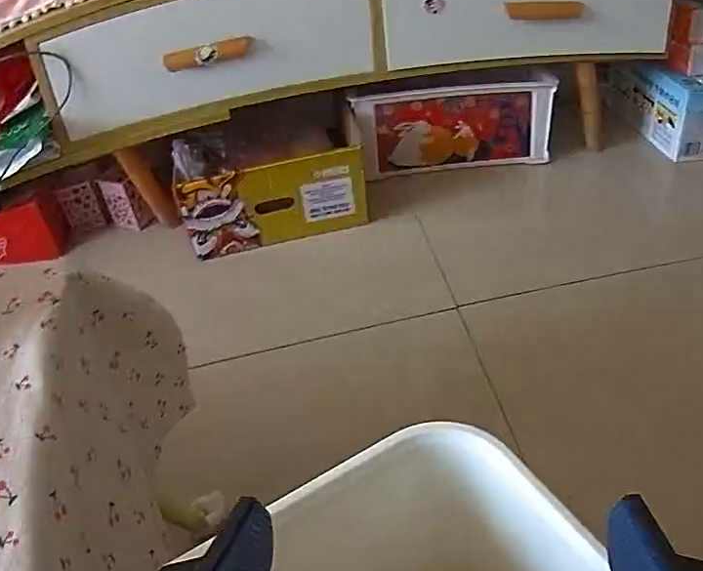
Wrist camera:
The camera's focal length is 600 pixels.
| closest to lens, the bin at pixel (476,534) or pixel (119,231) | bin at pixel (476,534) |
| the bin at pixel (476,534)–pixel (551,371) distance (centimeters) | 36.5 |
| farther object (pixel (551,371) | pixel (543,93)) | pixel (543,93) |
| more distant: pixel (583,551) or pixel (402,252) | pixel (402,252) |
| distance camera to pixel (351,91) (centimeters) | 94.1 |
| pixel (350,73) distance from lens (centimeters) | 85.8 |
